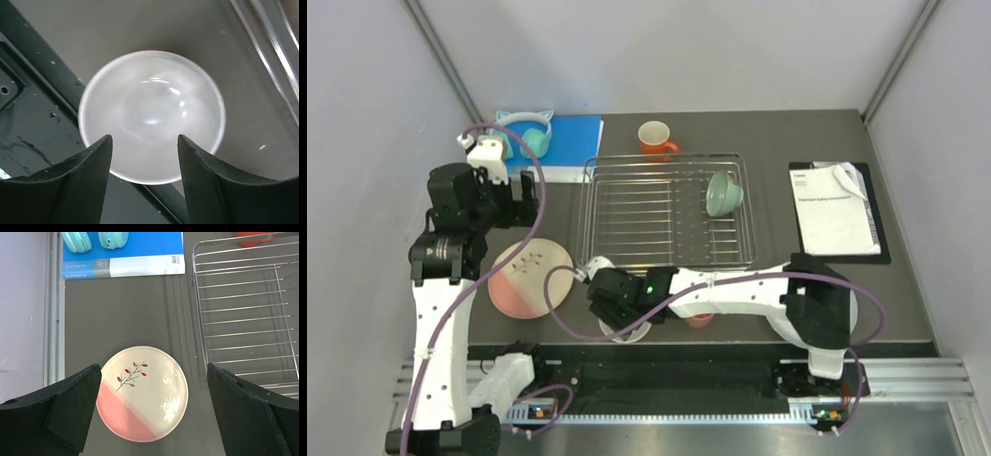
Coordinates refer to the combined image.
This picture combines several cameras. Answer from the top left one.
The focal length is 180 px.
**Are my fingertips within 0.9 in of the white-inside orange bowl seen at (151,112)?**
nope

